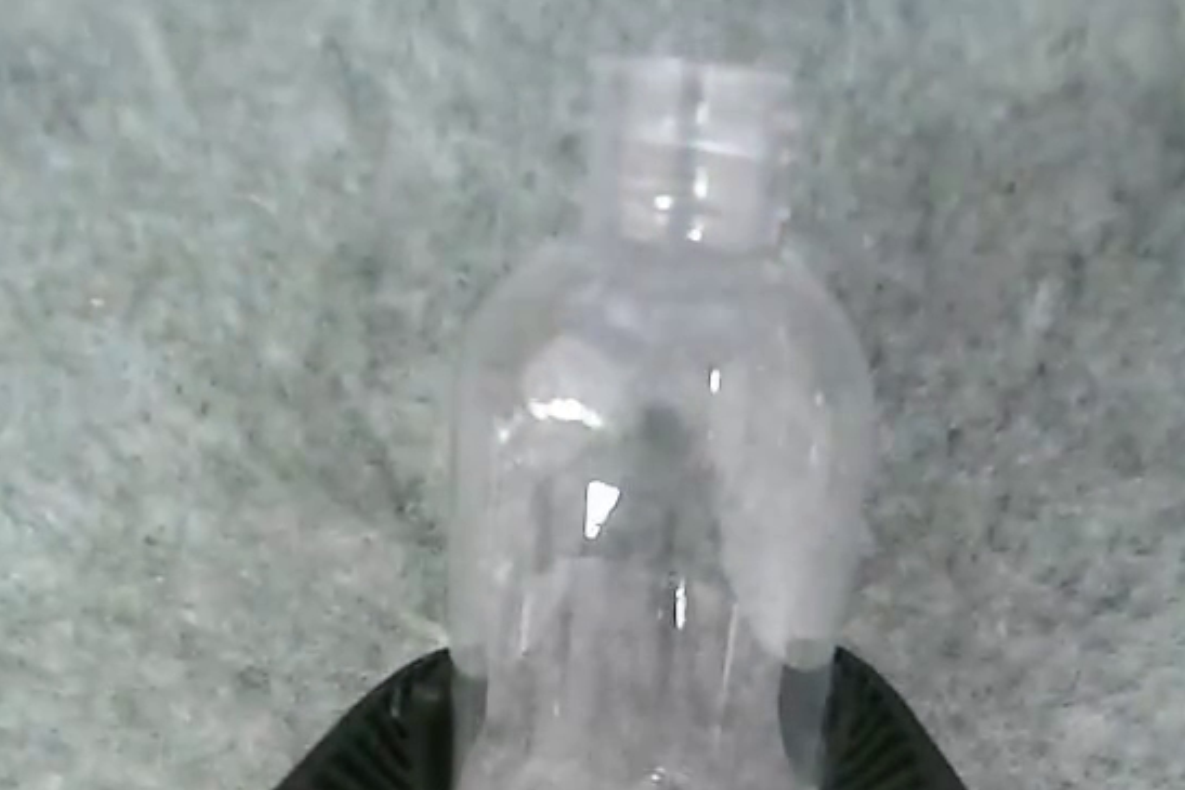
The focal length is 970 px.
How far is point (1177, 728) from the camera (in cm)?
14.5
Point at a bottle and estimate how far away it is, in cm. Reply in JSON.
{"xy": [663, 403], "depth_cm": 11.7}
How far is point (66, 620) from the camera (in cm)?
13.9
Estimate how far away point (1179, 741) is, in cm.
14.6
